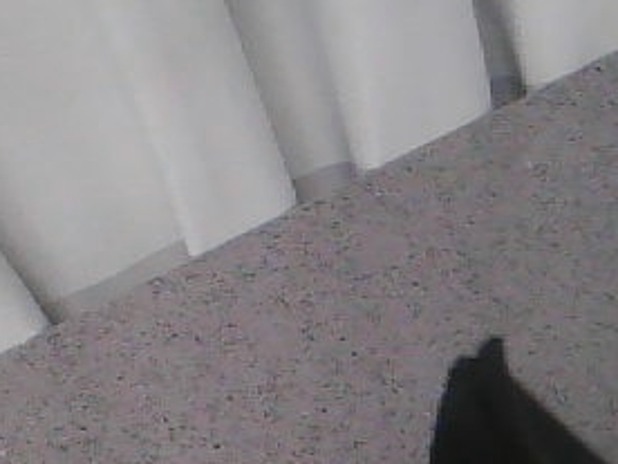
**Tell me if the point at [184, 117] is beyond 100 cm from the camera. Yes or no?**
No

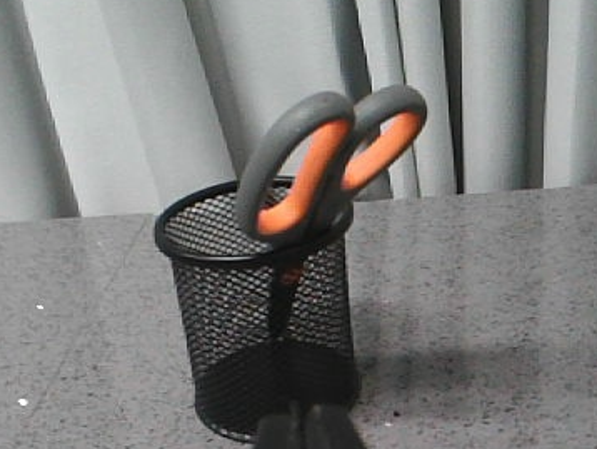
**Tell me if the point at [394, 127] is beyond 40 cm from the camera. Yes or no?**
No

